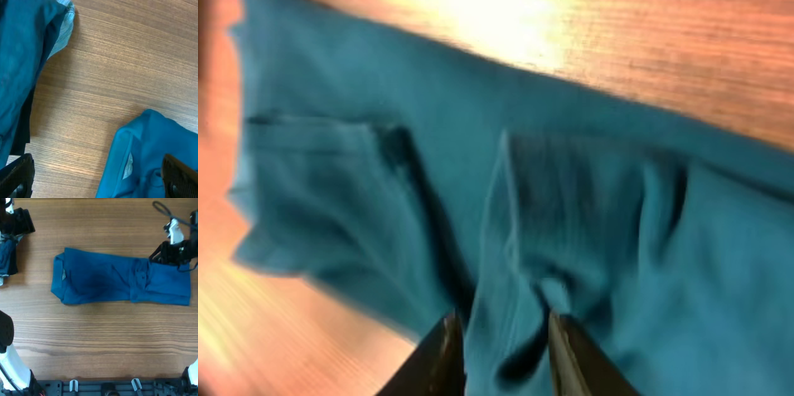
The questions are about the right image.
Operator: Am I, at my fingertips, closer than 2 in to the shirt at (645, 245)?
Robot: No.
